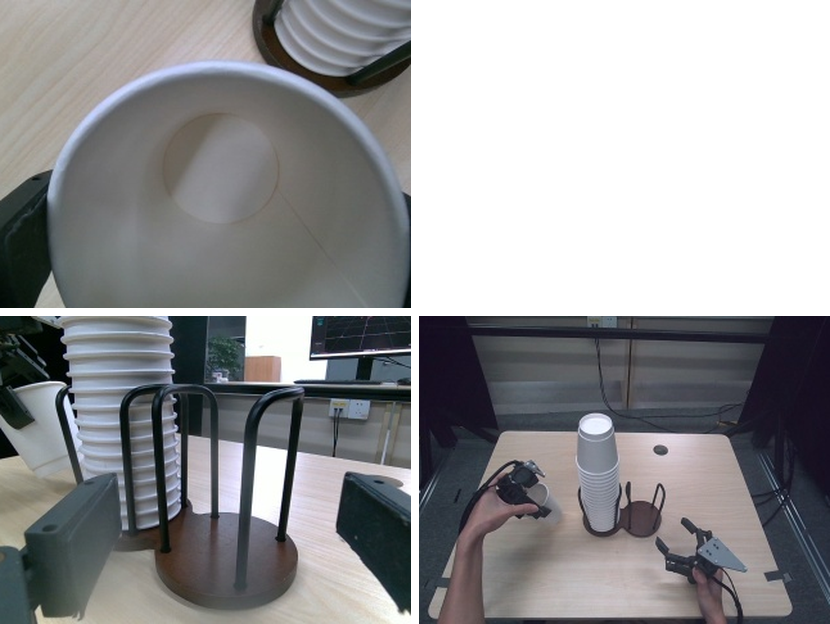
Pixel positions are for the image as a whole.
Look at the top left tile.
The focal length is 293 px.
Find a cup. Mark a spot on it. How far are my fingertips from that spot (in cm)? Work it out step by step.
Where the fingertips would meet: at (194, 180), depth ≈ 11.4 cm
Cup: at (227, 202), depth ≈ 14.1 cm
Forward = object depth - fingertip depth = 14.1 - 11.4 = 2.7 cm
Right of the fingertips ≈ 1.9 cm
Down from the fingertips ≈ 1.2 cm
Distance = √(forward² + right² + down²) = √(2.7² + 1.9² + 1.2²) = 3.5 cm
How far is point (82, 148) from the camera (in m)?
0.068
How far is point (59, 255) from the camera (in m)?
0.075
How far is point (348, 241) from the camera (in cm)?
7.1
